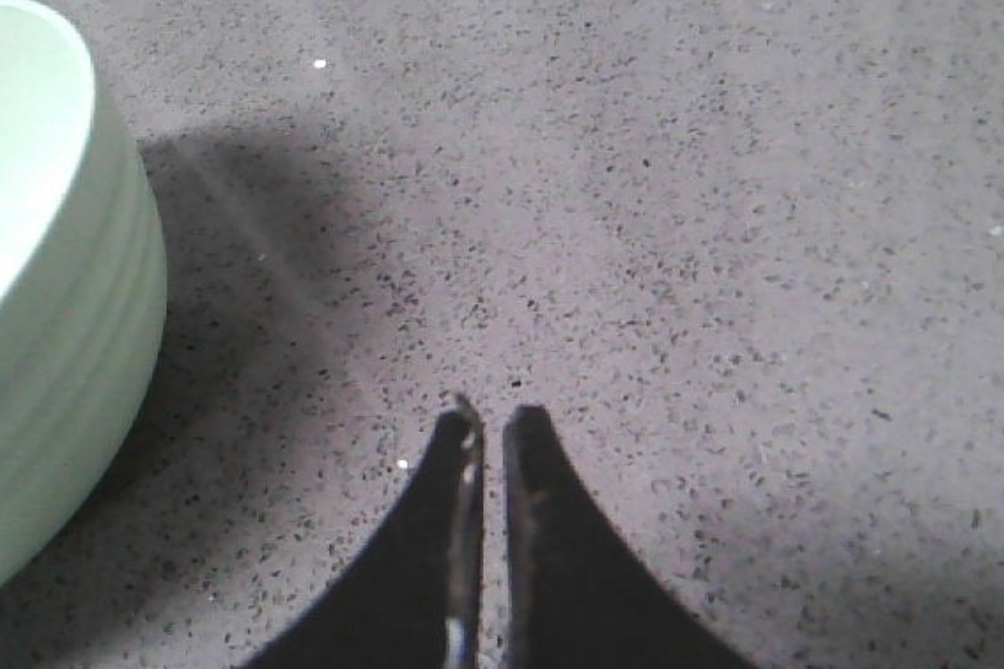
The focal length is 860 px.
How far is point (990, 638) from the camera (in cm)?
17.0
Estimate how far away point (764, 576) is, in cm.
18.8
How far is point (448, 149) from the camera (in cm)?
30.5
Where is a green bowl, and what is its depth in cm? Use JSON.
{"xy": [36, 245], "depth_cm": 17.2}
